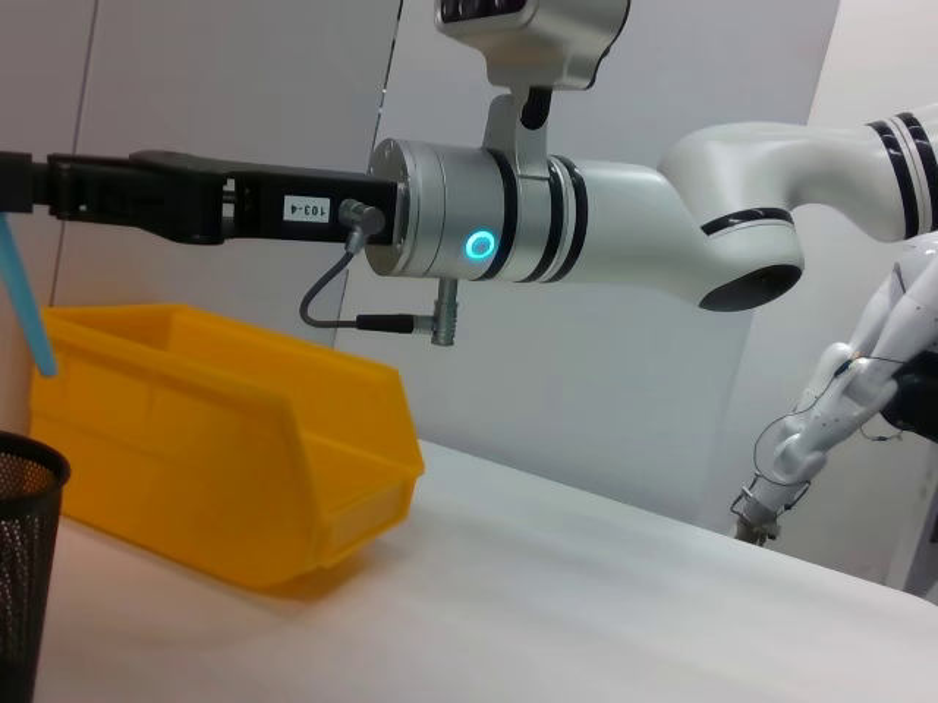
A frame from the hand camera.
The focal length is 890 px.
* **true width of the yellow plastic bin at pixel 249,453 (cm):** 23.6
